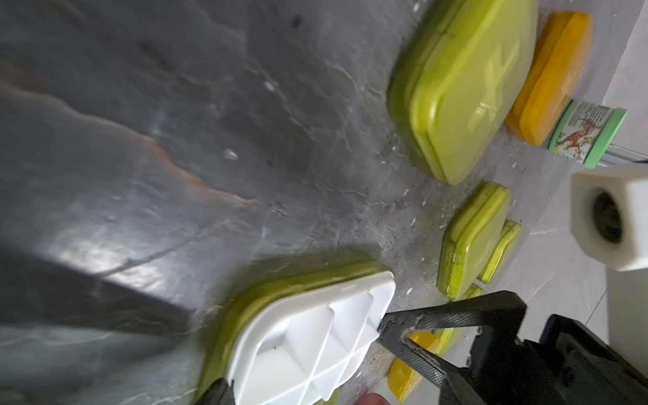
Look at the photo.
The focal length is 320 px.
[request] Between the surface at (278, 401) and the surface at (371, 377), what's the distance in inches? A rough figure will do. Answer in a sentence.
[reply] The actual distance between the surface at (278, 401) and the surface at (371, 377) is close to 7 in.
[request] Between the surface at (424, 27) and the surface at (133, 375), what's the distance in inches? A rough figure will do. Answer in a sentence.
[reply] The actual distance between the surface at (424, 27) and the surface at (133, 375) is close to 5 in.
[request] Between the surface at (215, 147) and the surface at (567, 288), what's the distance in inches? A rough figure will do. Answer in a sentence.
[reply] The actual distance between the surface at (215, 147) and the surface at (567, 288) is close to 34 in.
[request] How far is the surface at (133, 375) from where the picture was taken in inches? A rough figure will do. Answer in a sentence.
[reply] In camera coordinates, the surface at (133, 375) has a depth of 3 in.
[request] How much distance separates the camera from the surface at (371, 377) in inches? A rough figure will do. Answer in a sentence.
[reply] In this image, the depth of the surface at (371, 377) is roughly 10 in.
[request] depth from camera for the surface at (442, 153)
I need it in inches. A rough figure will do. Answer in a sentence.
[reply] The depth of the surface at (442, 153) is 5 in.
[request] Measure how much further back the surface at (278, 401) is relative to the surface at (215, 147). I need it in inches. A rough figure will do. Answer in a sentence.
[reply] Along the optical axis, the surface at (278, 401) is offset behind the surface at (215, 147) by 2 in.
